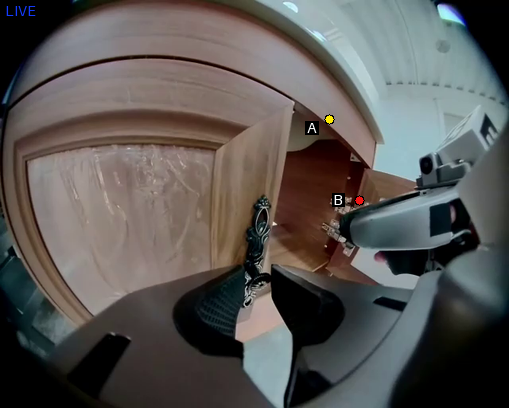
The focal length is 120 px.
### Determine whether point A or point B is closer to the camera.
Point A

